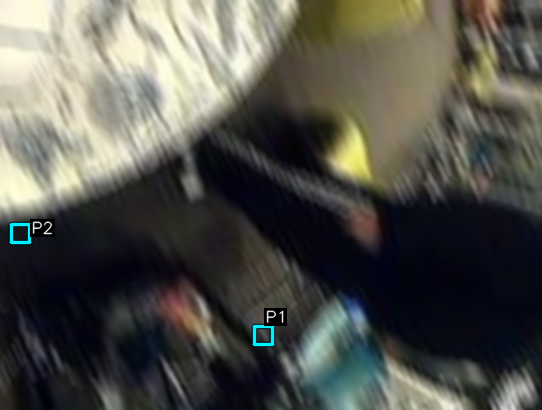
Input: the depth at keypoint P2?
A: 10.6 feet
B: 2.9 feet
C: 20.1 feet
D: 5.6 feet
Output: B: 2.9 feet
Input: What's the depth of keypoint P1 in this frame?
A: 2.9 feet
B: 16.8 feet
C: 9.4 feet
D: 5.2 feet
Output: C: 9.4 feet
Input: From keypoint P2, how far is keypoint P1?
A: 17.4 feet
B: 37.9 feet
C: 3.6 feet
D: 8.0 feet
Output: D: 8.0 feet
